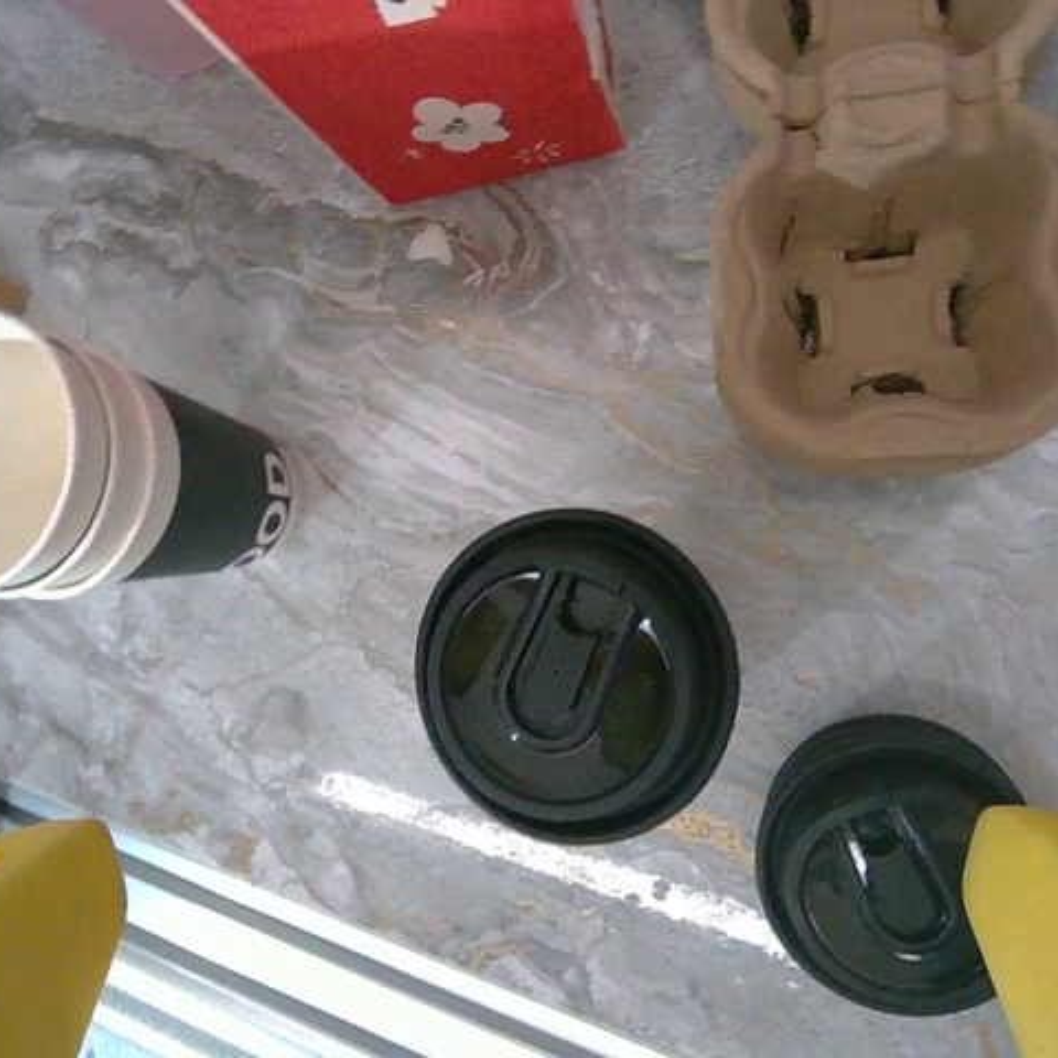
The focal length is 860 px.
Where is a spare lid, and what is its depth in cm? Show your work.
Position in the image: (887, 862)
Edges: (864, 1005), (903, 717)
Span in the image = sqrt((903 - 864)^2 + (1005 - 717)^2) = 291 px
True span ≈ 9.1 cm
Depth = focal length * true span / span in the image = 860 * 9.1 / 291 = 26.9 cm
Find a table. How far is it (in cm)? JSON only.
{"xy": [338, 331], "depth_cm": 38.7}
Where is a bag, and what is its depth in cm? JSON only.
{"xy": [426, 67], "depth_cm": 28.2}
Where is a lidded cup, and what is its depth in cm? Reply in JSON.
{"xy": [576, 673], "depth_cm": 21.5}
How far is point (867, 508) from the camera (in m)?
0.314
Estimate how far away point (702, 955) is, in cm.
32.0
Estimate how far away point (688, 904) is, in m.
0.323
